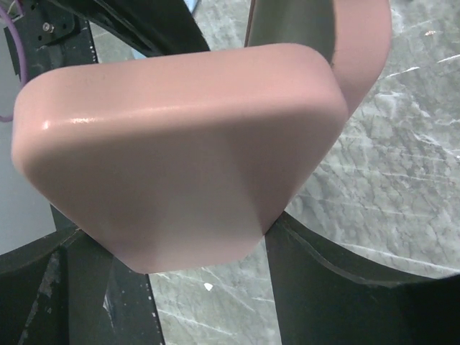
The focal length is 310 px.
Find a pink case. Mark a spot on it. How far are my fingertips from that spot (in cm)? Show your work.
Where the fingertips would meet: at (190, 210), depth ≈ 14.9 cm
Pink case: at (172, 145), depth ≈ 5.9 cm
Forward = object depth − fingertip depth = 5.9 − 14.9 = -9.0 cm
Right of the fingertips ≈ 0.0 cm
Down from the fingertips ≈ -2.3 cm
Straight-line distance = √(forward² + right² + down²) = √((-9.0)² + 0.0² + (-2.3)²) = 9.3 cm
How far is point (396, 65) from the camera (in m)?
0.276
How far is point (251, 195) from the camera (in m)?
0.086
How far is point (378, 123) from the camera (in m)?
0.284
